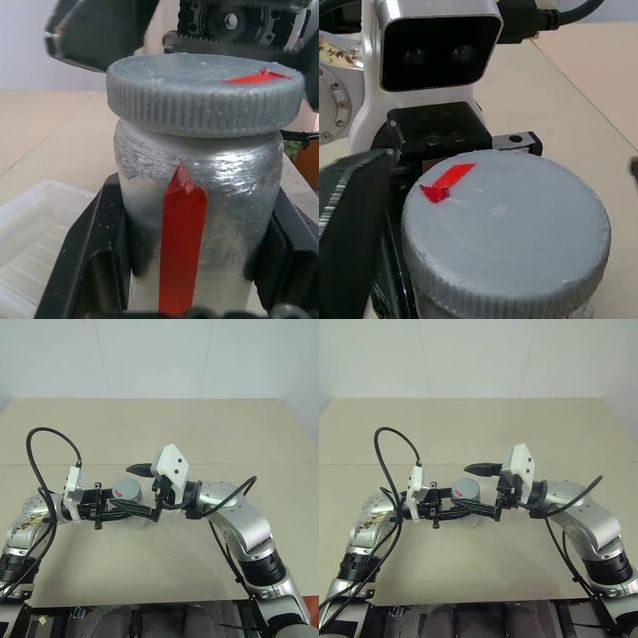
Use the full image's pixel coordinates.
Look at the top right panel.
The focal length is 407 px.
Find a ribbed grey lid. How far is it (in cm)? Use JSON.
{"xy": [505, 229], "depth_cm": 8.8}
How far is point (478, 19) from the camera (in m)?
0.131
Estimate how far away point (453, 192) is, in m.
0.096
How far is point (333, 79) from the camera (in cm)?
20.9
